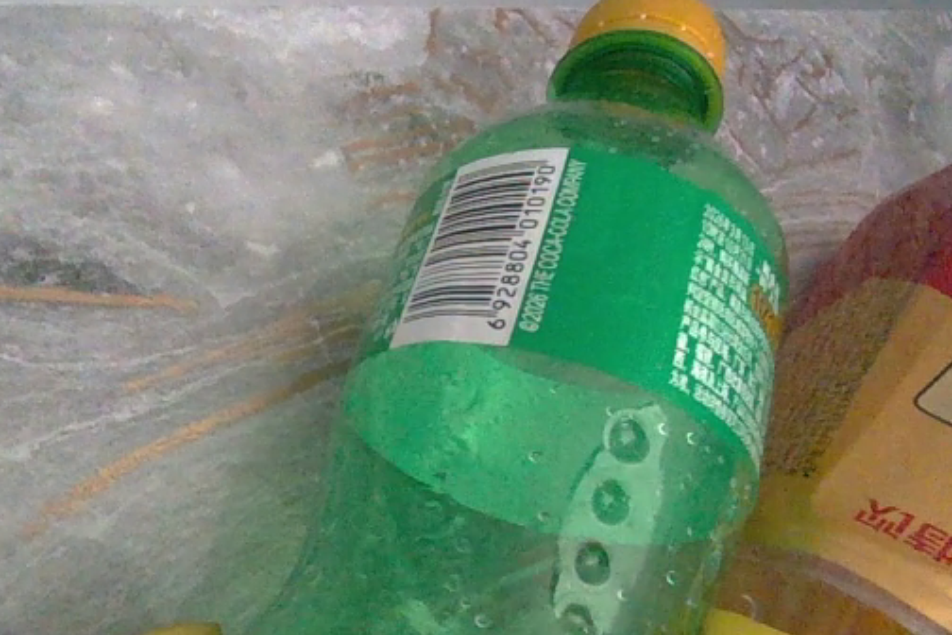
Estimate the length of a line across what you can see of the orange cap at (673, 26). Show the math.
Real size ≈ 2.4 cm
Edges: (590, 10), (722, 36)
Size in pixels = √((722 − 590)² + (36 − 10)²) = 135 px
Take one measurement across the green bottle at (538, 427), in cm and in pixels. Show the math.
Real size ≈ 5.2 cm
Edges: (343, 400), (758, 458)
Size in pixels = √((758 − 343)² + (458 − 400)²) = 419 px
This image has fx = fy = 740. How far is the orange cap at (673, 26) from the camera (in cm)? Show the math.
Distance = focal length × real size ÷ size in pixels = 740 × 2.4 ÷ 135 = 13.2 cm
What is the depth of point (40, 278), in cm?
11.4
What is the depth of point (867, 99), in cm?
24.8
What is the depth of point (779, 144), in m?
0.22
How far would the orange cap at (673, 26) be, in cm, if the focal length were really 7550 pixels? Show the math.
Distance = focal length × real size ÷ size in pixels = 7550 × 2.4 ÷ 135 = 134.2 cm
